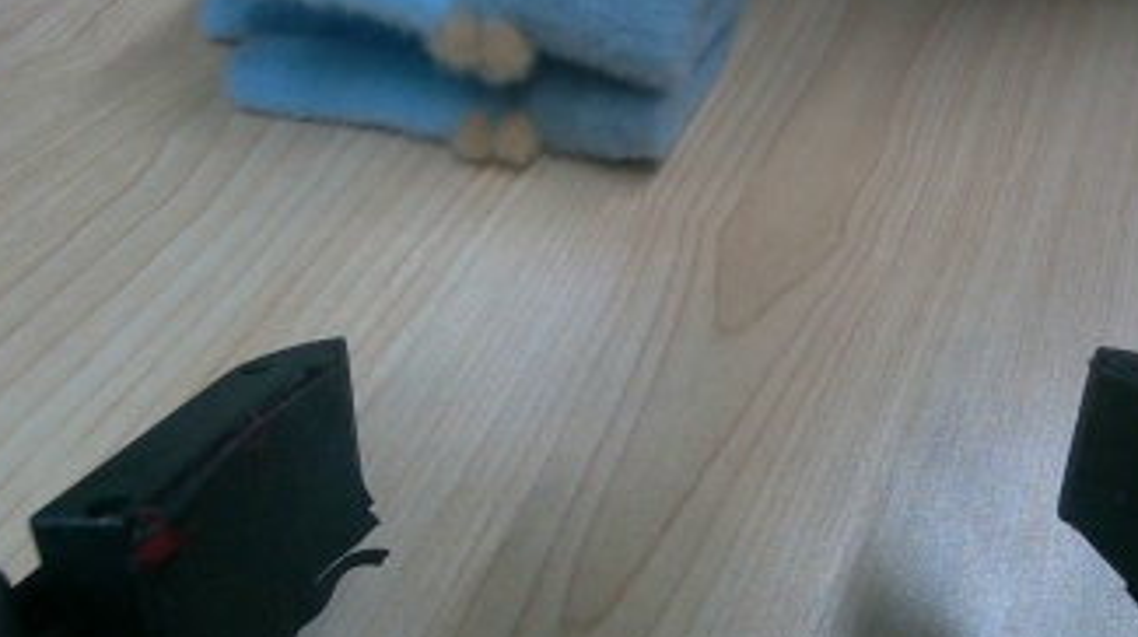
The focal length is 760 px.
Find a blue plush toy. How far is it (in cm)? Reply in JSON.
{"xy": [509, 43], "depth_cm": 14.7}
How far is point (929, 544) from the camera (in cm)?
11.9
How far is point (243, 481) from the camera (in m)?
0.063
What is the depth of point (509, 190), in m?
0.160
